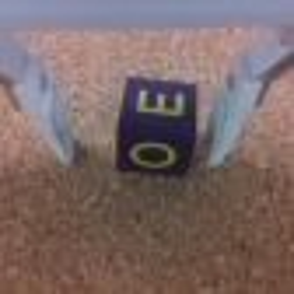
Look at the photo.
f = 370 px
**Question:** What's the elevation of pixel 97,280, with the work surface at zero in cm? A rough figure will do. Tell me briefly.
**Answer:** Its height is 0 centimeters.

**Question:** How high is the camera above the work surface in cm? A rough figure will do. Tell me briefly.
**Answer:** The camera is at 16 centimeters.

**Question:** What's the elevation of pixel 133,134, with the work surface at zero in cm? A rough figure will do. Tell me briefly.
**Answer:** It's 3 centimeters up.

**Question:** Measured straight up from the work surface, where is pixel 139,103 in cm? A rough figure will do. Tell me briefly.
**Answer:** It's 3 centimeters up.

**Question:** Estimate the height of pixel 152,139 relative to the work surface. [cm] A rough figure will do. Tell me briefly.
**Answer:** Its height is 3 centimeters.

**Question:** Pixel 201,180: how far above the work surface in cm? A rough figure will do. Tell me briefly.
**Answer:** It's 0 centimeters up.

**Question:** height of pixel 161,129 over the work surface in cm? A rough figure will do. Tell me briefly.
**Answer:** Its height is 3 centimeters.

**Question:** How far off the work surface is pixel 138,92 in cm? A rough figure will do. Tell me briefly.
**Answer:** It's 3 centimeters up.

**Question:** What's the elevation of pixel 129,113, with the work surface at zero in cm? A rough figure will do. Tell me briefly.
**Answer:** It's 3 centimeters up.

